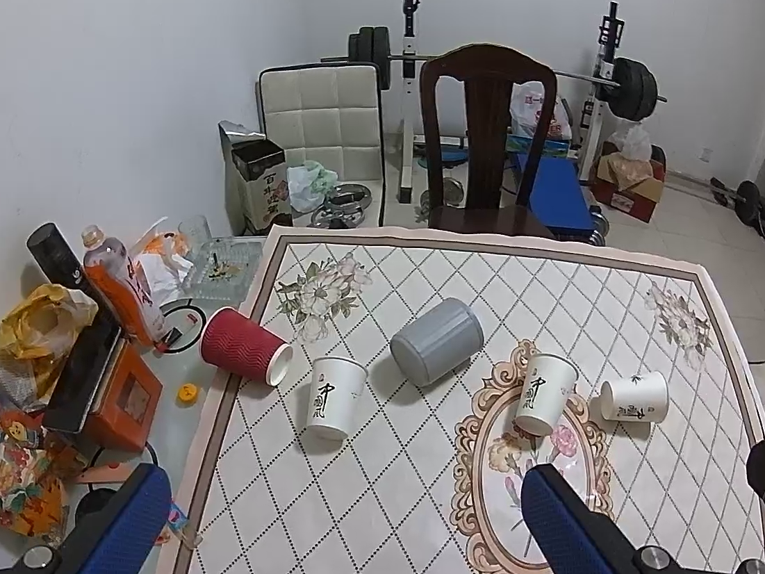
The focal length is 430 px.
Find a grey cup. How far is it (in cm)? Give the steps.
Position in the image: (442, 338)
Edge pixels: (419, 315), (455, 367)
Size in pixels = √((455 - 419)² + (367 - 315)²) = 63 px
Physical size ≈ 8.2 cm
Distance from the camera = focal length × physical size / size in pixels = 430 × 8.2 / 63 = 56.0 cm
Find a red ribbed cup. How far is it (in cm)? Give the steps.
Position in the image: (237, 345)
Edge pixels: (205, 328), (288, 366)
Size in pixels = √((288 - 205)² + (366 - 328)²) = 91 px
Physical size ≈ 12.8 cm
Distance from the camera = focal length × physical size / size in pixels = 430 × 12.8 / 91 = 60.5 cm
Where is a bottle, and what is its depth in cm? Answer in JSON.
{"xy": [110, 267], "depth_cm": 53.2}
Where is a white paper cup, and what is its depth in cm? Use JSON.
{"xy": [549, 383], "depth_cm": 49.0}
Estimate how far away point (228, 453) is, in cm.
54.3
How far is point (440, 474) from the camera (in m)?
0.500
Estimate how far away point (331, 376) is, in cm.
52.4
